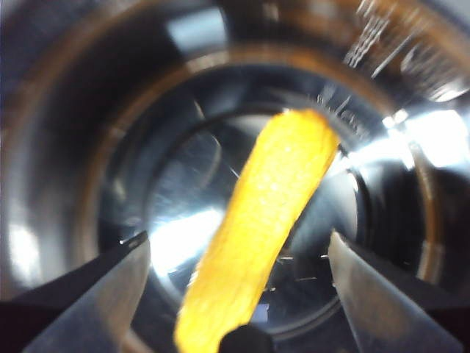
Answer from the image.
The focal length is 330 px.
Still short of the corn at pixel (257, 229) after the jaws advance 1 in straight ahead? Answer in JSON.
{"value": false}
